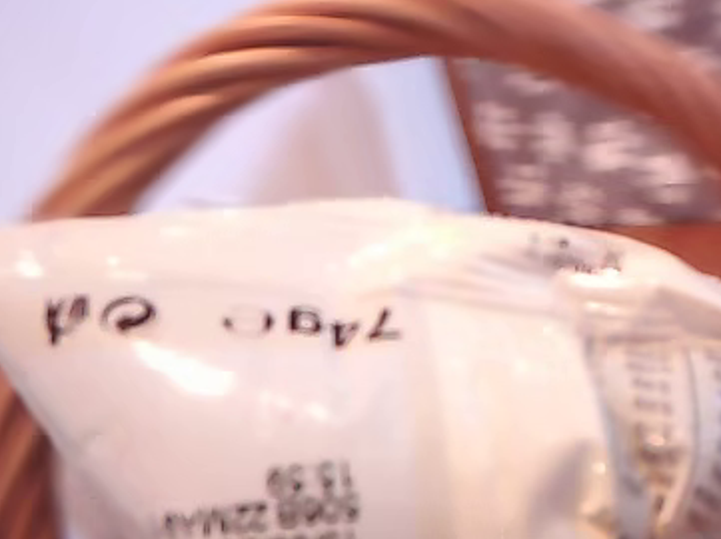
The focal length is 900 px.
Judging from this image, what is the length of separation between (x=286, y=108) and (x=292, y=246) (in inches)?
21.57

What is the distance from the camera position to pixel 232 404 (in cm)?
7.9

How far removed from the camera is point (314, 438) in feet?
0.253

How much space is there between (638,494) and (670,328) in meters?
0.018

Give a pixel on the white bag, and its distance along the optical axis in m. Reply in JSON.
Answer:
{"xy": [436, 482], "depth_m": 0.076}

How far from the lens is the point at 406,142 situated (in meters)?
0.697

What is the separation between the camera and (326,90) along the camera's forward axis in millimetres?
647

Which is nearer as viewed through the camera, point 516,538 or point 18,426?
point 516,538

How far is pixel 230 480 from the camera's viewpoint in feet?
0.253

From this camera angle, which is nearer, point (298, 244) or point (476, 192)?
point (298, 244)

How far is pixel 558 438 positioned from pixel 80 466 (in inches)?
1.69

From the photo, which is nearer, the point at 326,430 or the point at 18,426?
the point at 326,430

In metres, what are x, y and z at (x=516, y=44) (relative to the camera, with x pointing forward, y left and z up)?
(0.149, -0.025, 0.036)

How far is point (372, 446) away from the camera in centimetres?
7.6

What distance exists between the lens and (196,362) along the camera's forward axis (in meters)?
0.081

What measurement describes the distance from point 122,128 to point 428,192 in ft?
1.869

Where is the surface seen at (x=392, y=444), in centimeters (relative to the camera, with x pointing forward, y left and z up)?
(7.6, -0.3, -1.5)

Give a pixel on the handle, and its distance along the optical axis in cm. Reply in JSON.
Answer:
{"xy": [378, 40], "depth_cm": 15.1}

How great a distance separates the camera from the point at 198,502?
0.077 meters
